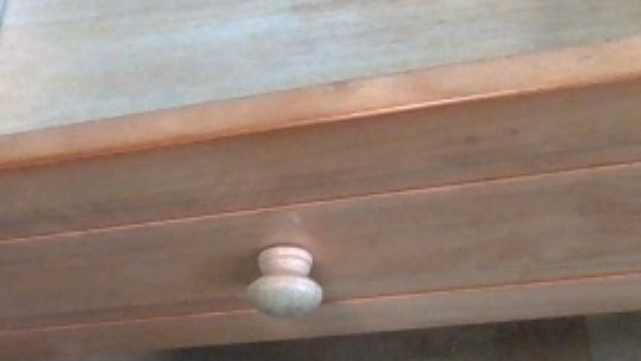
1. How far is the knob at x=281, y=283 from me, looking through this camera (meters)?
0.304 m
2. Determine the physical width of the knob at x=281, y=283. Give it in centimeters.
2.1 cm
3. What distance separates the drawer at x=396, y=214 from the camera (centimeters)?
29.0 cm
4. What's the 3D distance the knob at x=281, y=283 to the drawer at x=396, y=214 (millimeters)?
44 mm
